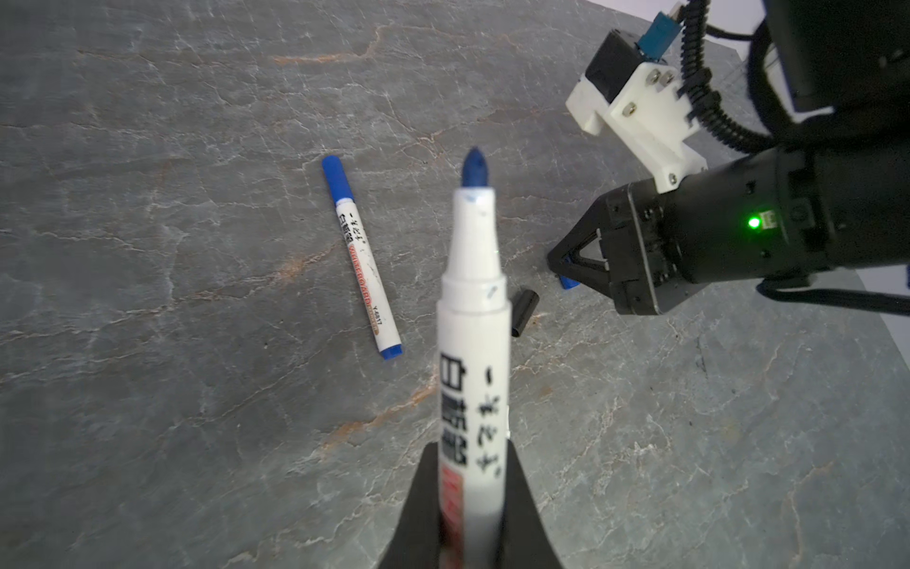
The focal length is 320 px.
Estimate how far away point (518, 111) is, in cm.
32.1
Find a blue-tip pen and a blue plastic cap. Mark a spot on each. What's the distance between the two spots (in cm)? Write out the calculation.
Blue-tip pen: pixel (349, 218), depth ≈ 21.4 cm
Blue plastic cap: pixel (333, 170), depth ≈ 22.4 cm
Gap in the image plane ≈ 3.6 cm
Depth gap = 22.4 − 21.4 = 1.0 cm
Distance = √(gap in the image plane² + depth gap²) = √(3.6² + 1.0²) = 3.7 cm
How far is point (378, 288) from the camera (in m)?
0.205
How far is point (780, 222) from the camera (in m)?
0.133
